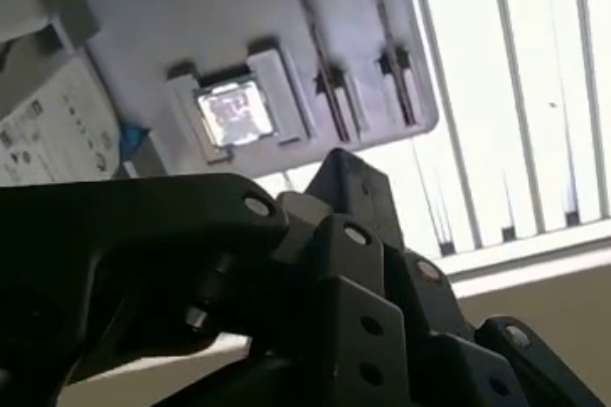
Operator: Can the hand, opened 6.8 cm, get around the square silver processor chip?
Robot: yes
